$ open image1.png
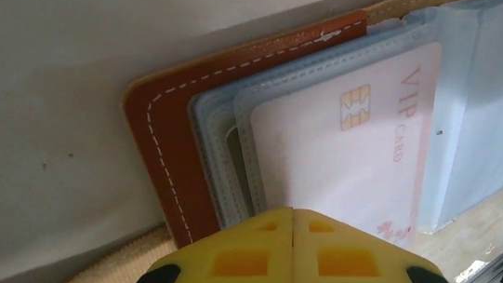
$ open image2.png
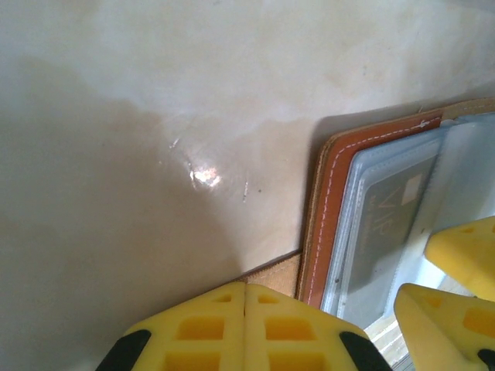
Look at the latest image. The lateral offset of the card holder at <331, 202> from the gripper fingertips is 2.5 centimeters to the right.
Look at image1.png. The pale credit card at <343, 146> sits 2.4 centimeters from the gripper's fingertips.
